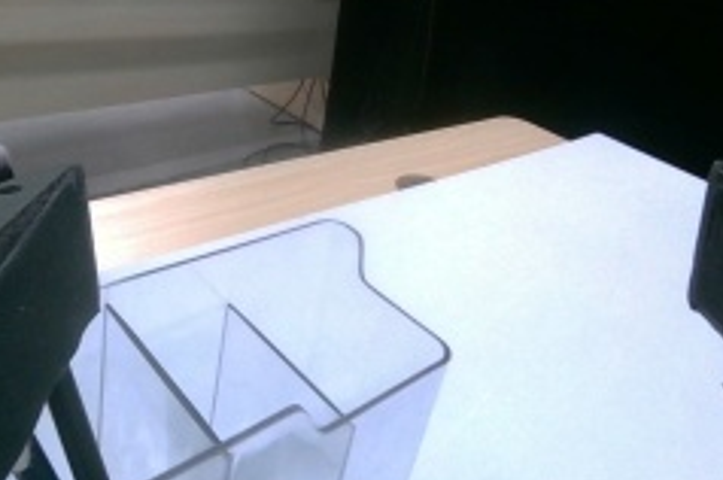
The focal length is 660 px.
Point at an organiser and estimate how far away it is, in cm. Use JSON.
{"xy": [271, 372], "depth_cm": 19.9}
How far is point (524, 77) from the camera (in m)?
1.55
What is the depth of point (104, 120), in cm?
181.4
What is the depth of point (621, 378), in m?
0.34
